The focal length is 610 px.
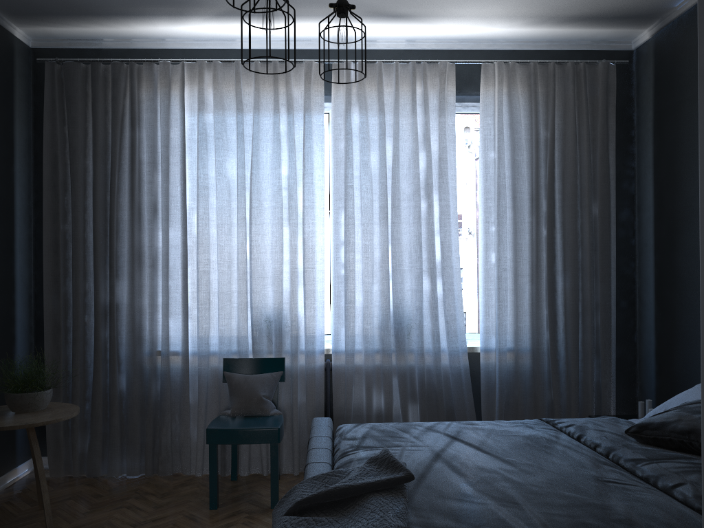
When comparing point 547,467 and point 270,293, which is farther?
point 270,293

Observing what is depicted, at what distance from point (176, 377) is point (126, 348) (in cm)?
38

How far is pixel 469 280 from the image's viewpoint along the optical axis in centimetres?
458

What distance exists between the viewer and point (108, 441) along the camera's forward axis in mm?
4105

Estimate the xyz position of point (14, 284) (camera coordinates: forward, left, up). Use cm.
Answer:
(403, 223, -7)

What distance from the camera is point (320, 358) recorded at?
4.12 m

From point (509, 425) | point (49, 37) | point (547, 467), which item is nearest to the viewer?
point (547, 467)

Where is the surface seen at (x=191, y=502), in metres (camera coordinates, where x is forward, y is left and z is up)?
(3.60, 0.95, -1.35)

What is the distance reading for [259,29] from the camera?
249 centimetres

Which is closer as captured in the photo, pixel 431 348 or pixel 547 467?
pixel 547 467

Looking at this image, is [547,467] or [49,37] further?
[49,37]

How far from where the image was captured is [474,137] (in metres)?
4.58

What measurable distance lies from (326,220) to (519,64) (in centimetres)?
173

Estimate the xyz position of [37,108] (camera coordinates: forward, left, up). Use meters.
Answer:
(4.28, 2.21, 1.16)

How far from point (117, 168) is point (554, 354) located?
3.20 meters

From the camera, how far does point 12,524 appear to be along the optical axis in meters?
3.30

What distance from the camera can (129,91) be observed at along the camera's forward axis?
13.4 feet

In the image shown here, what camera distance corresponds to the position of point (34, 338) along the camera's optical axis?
4.27 m

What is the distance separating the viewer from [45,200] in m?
4.04

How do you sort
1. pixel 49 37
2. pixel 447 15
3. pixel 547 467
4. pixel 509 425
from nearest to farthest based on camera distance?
pixel 547 467 → pixel 509 425 → pixel 447 15 → pixel 49 37

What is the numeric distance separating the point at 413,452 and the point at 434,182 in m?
2.20

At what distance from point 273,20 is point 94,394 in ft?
9.16

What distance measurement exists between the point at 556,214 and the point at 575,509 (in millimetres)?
2632
